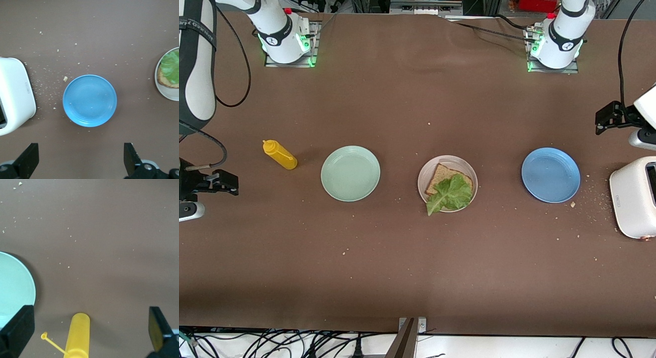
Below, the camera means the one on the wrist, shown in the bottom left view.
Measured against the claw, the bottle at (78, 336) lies left.
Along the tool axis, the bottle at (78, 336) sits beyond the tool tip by 22.8 centimetres.
